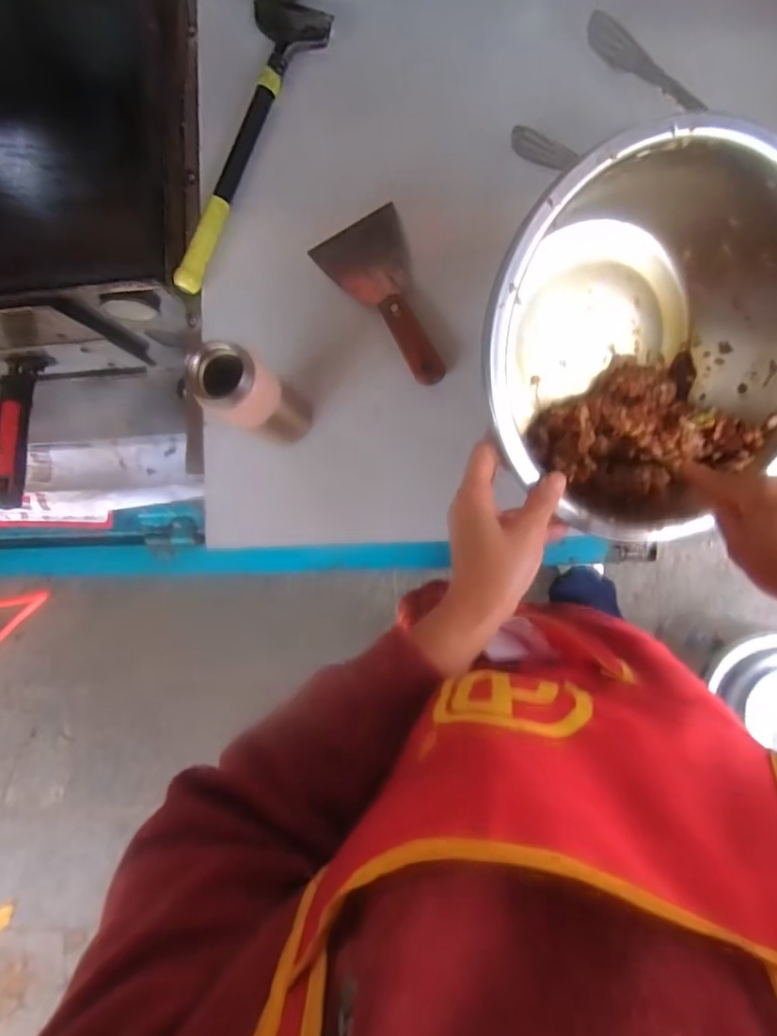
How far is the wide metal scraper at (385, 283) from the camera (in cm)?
56.4
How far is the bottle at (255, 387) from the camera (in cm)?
50.2
